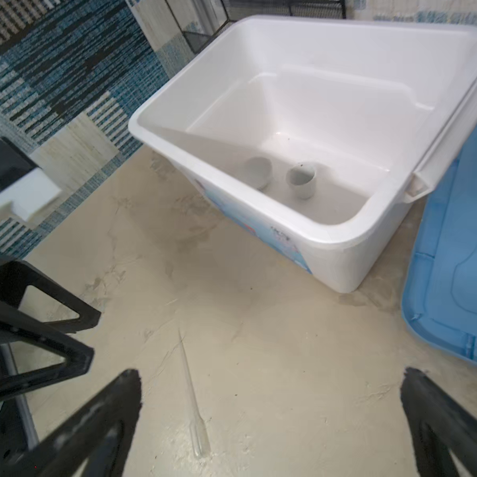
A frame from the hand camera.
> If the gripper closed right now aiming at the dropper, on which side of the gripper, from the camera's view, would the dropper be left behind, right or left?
left
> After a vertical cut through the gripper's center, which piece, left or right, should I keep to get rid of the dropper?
right
